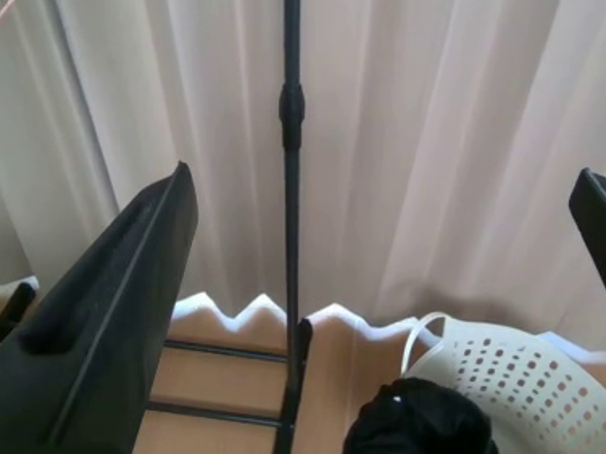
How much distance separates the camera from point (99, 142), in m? That's 1.035 m.
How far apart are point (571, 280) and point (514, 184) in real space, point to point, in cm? ~39.1 cm
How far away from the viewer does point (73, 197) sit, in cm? About 122.9 cm from the camera.
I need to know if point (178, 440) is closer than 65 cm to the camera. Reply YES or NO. NO
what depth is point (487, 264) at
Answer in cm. 115.3 cm or so.
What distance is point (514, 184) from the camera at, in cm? Depth: 97.0 cm.
